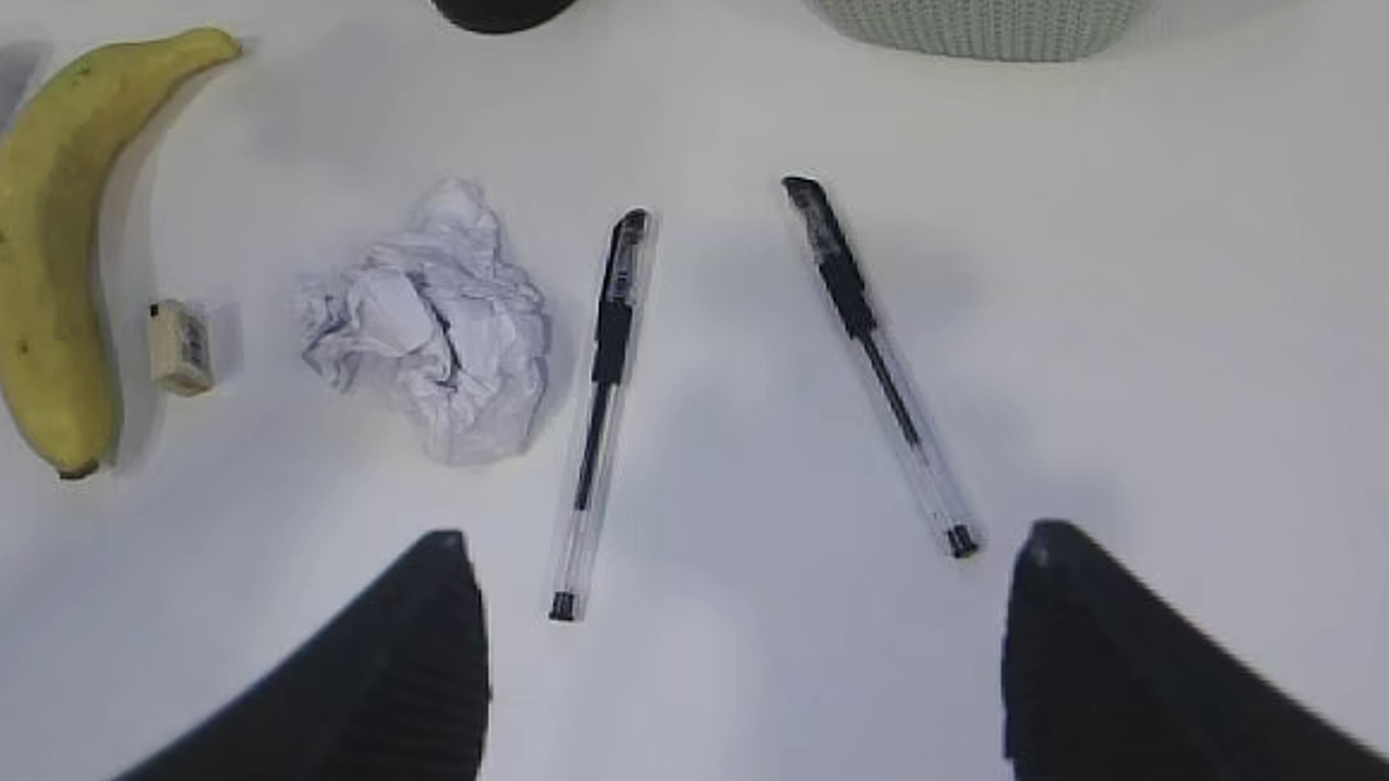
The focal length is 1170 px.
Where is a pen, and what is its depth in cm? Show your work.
Position in the image: (937, 492)
Opposite edges: (797, 178), (965, 557)
Size in pixels = √((965 − 797)² + (557 − 178)²) = 415 px
Physical size ≈ 14.8 cm
Depth = focal length × physical size ÷ size in pixels = 1170 × 14.8 ÷ 415 = 41.7 cm
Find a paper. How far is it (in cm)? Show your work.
Position in the image: (437, 322)
Opposite edges: (373, 247), (513, 452)
Size in pixels = √((513 − 373)² + (452 − 247)²) = 248 px
Physical size ≈ 9.3 cm
Depth = focal length × physical size ÷ size in pixels = 1170 × 9.3 ÷ 248 = 43.9 cm
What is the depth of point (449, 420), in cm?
40.3
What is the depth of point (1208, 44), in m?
0.428
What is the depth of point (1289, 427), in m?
0.371
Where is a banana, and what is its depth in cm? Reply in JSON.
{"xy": [49, 173], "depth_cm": 47.0}
